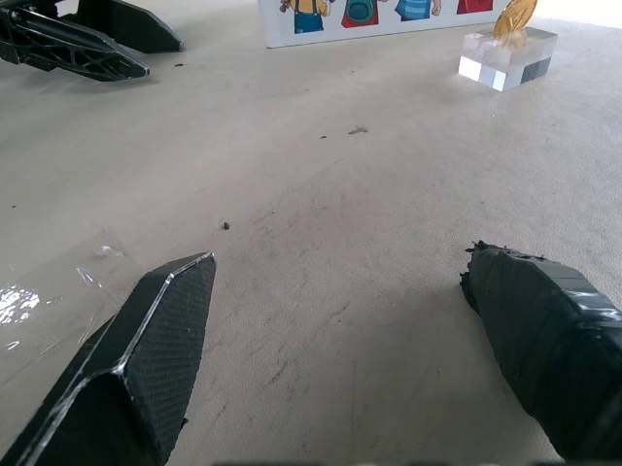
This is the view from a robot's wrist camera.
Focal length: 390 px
(1) At what distance from the camera does the spot at pixel (x=94, y=130) appear?
Solution: 0.196 m from the camera.
(2) How far away from the viewer does the spot at pixel (x=264, y=95) sit?
Solution: It's about 0.204 m away.
(3) Depth ordering question: the spot at pixel (x=104, y=25) in front of the spot at pixel (x=319, y=423) relative to the camera? Reply YES or NO.
Solution: NO
(4) Say which is more distant from the camera: the spot at pixel (x=217, y=276) or the spot at pixel (x=612, y=144).
Solution: My answer is the spot at pixel (x=612, y=144).
(5) How far is the spot at pixel (x=264, y=95) away from the spot at pixel (x=319, y=423)?
Solution: Roughly 0.169 m in a straight line.
(6) How distant is the spot at pixel (x=482, y=323) from the spot at pixel (x=94, y=130)?
Solution: Straight line: 0.198 m.
